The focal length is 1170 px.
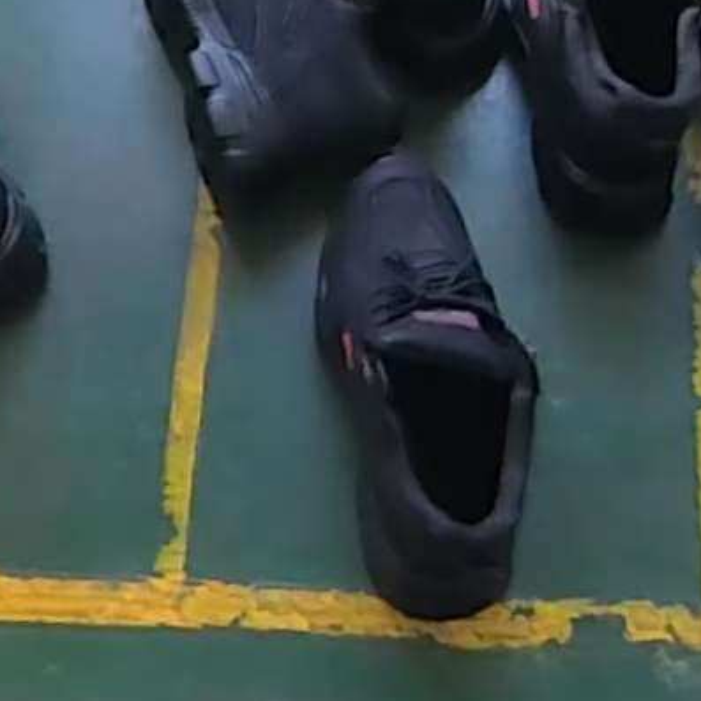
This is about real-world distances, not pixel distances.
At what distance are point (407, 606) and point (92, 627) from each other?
20.7cm

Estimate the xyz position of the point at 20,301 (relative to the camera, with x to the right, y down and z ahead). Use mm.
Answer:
(-241, -36, 854)

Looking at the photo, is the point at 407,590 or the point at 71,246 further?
the point at 71,246

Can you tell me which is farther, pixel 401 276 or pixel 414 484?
pixel 401 276

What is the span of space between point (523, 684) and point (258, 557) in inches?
7.76

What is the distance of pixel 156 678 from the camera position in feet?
2.545

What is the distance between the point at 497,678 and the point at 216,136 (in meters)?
0.406

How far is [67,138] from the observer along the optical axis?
0.907 metres

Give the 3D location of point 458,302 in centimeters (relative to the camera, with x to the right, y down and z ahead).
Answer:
(6.8, -3.0, 73.7)

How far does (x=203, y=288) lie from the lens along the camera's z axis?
0.853m

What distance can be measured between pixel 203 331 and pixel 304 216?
0.364ft

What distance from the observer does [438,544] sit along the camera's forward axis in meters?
0.676

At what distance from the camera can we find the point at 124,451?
82.1 cm

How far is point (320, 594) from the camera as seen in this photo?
79.4 centimetres

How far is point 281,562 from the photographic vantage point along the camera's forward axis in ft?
2.720

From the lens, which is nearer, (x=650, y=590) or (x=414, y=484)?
(x=414, y=484)

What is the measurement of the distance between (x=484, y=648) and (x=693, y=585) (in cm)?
14.8

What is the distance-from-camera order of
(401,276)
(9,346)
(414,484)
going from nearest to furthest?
(414,484) → (401,276) → (9,346)

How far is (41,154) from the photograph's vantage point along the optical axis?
901 mm

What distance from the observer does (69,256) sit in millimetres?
872

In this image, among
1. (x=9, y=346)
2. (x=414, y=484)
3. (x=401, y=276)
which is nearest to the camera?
(x=414, y=484)

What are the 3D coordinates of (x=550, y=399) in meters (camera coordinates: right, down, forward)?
(0.146, 0.035, 0.864)

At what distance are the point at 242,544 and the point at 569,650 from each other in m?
0.233
